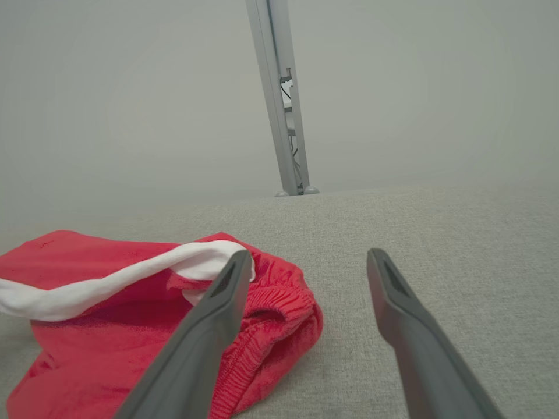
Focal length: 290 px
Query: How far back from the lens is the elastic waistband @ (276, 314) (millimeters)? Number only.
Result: 147
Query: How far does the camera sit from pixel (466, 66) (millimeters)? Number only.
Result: 544
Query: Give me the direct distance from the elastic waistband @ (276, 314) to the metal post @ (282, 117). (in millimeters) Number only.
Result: 561
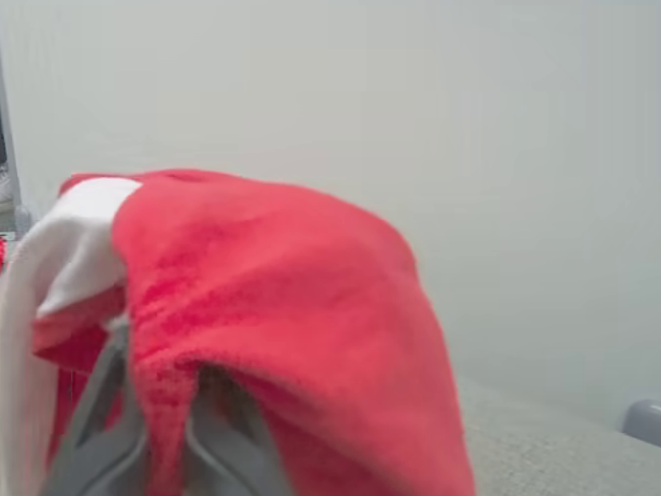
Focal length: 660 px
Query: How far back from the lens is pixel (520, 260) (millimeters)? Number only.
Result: 716
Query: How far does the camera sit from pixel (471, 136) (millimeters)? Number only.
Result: 703
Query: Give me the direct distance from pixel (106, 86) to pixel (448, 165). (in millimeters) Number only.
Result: 488
